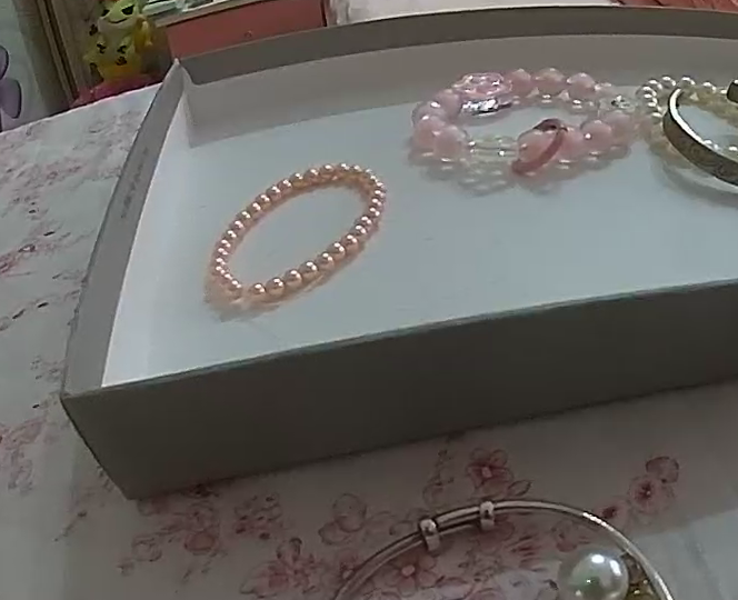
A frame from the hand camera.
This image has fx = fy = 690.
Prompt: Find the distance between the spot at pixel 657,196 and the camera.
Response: 21.1 centimetres

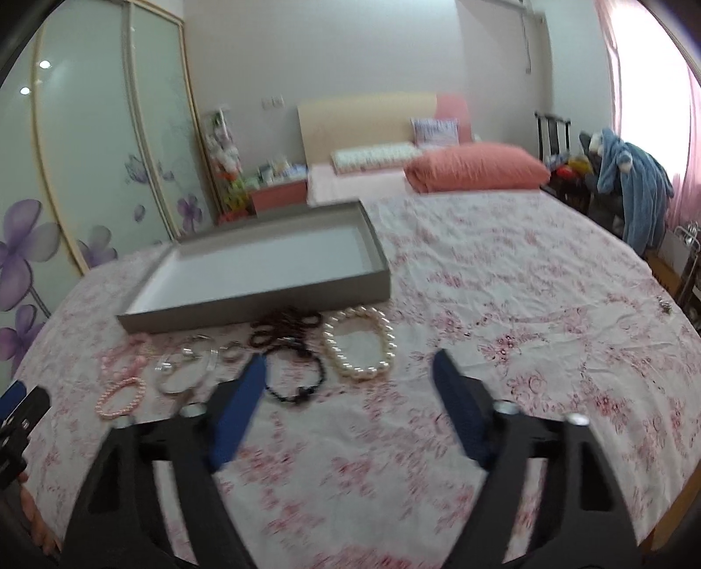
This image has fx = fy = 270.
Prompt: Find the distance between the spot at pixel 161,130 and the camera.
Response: 125.1 centimetres

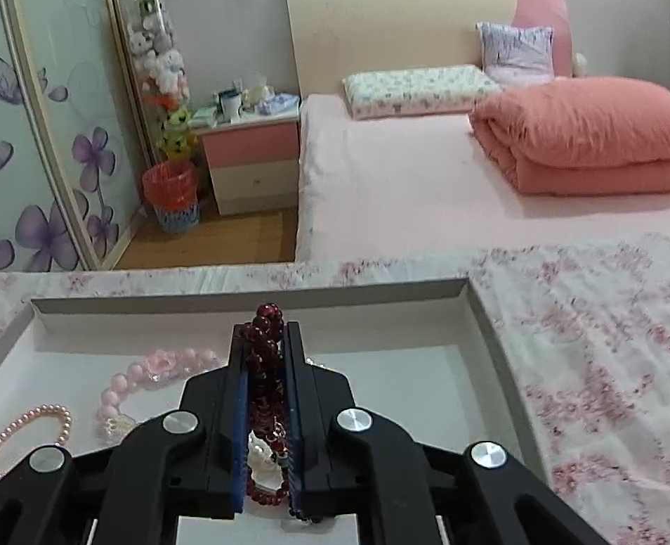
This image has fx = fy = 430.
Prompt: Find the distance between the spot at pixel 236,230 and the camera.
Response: 190.8 centimetres

